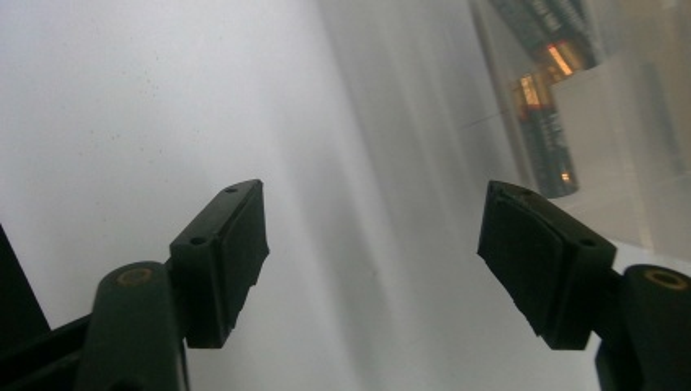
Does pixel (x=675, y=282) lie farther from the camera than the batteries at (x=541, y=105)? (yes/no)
No.

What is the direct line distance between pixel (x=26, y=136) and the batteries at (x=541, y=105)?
It's about 21.6cm.

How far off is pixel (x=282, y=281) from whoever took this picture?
Its depth is about 16.9cm.

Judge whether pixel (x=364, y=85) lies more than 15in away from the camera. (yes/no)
No.

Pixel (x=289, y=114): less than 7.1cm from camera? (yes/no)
No.

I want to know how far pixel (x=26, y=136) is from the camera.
Estimated at 15.5cm.

